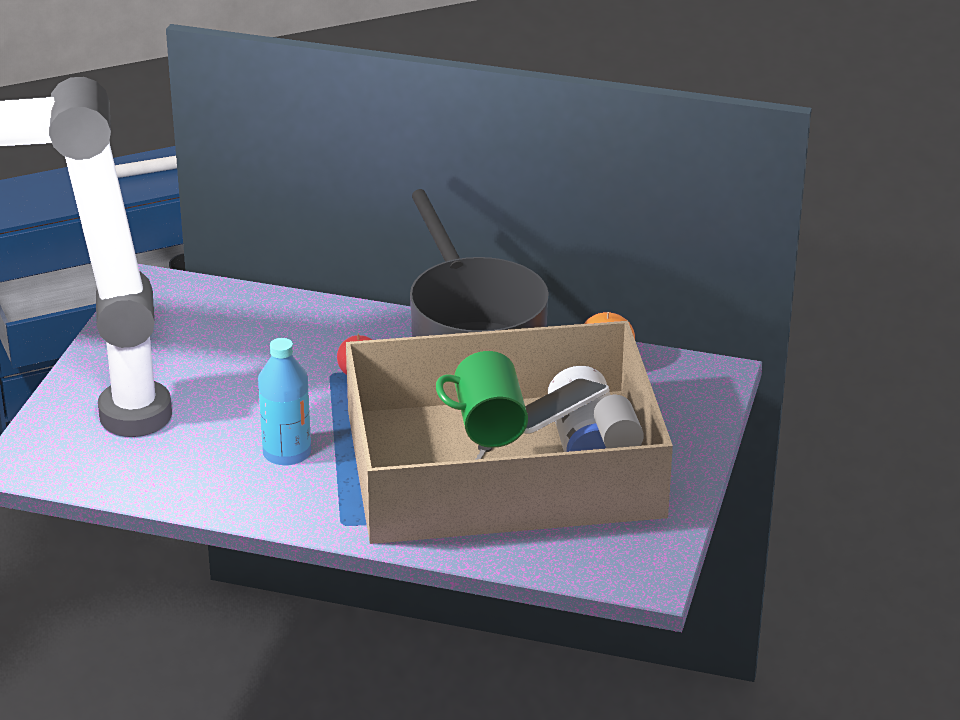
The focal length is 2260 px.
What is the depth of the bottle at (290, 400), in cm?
306.0
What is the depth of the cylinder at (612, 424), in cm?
295.5
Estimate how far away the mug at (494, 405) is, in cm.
307.7
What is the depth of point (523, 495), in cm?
296.3
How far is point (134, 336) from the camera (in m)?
3.079
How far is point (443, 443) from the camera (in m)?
3.151
